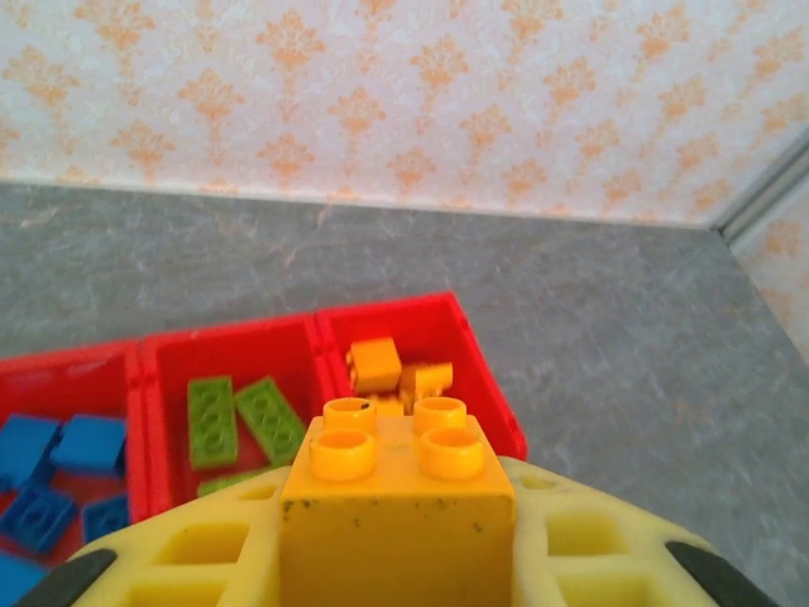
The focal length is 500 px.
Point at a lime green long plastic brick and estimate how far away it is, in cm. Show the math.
Pixel: (211, 414)
Endpoints: (210, 378), (214, 467)
Span in pixels = √((214 − 210)² + (467 − 378)²) = 89 px
Physical span ≈ 6.8 cm
Distance = focal length × physical span ÷ span in pixels = 500 × 6.8 ÷ 89 = 38.2 cm
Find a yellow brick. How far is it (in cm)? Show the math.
Pixel: (402, 536)
Endpoints: (282, 502), (513, 502)
Span in pixels = 513 − 282 = 231 px
Physical span ≈ 3.0 cm
Distance = focal length × physical span ÷ span in pixels = 500 × 3.0 ÷ 231 = 6.5 cm
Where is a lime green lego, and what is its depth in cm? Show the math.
Pixel: (262, 405)
Endpoints: (253, 433), (293, 408)
Span in pixels = √((293 − 253)² + (433 − 408)²) = 47 px
Physical span ≈ 3.4 cm
Distance = focal length × physical span ÷ span in pixels = 500 × 3.4 ÷ 47 = 36.2 cm
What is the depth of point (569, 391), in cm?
48.3
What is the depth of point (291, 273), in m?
0.495
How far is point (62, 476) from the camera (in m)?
0.341
